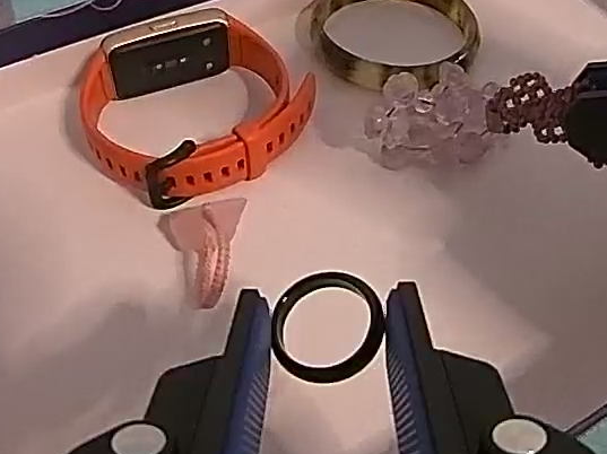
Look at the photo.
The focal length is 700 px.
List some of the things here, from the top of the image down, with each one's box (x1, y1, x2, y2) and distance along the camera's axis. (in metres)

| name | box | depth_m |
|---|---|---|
| orange smartwatch | [79, 9, 315, 210] | 0.225 |
| pink hair tie | [162, 198, 245, 309] | 0.186 |

